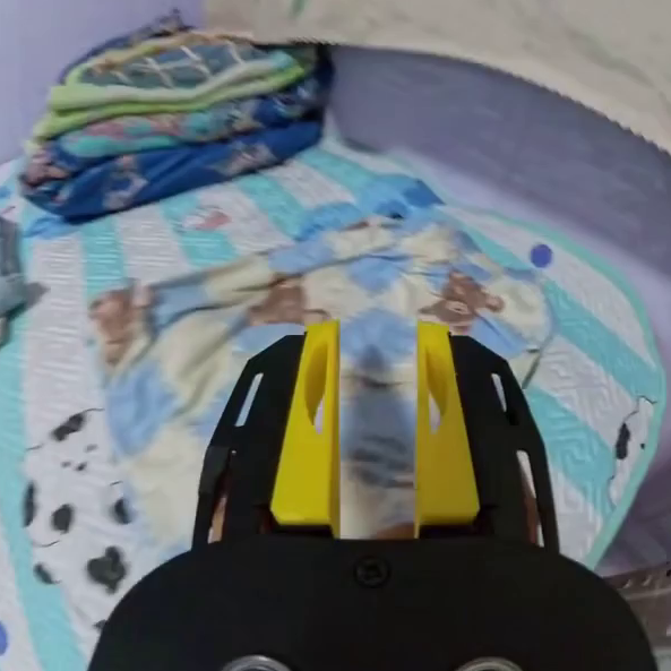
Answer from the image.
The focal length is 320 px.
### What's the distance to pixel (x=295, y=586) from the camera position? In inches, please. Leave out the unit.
1.7

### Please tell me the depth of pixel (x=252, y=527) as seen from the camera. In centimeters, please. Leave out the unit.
5.9

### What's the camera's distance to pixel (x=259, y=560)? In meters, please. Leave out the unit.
0.048

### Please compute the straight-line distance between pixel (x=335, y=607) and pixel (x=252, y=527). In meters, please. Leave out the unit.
0.026

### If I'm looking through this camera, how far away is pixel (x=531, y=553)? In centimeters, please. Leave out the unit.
4.2

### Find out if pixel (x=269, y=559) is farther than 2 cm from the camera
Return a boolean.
true

